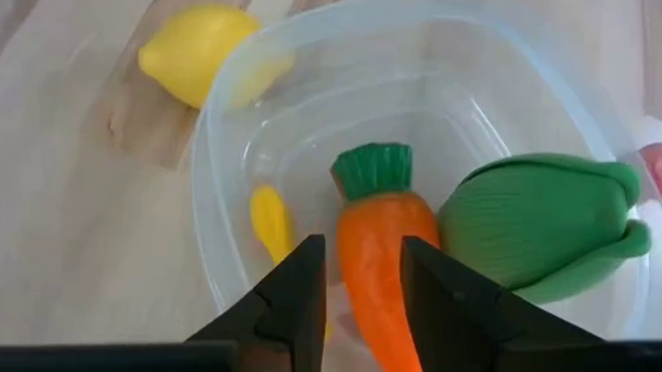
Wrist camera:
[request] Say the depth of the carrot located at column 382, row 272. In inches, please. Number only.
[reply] 6
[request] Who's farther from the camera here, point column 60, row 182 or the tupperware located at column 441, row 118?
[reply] tupperware located at column 441, row 118
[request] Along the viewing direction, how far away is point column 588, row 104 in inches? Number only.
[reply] 10
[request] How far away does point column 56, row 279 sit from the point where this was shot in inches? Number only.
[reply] 6
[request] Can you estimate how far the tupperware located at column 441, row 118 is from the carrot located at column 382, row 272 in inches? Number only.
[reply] 4
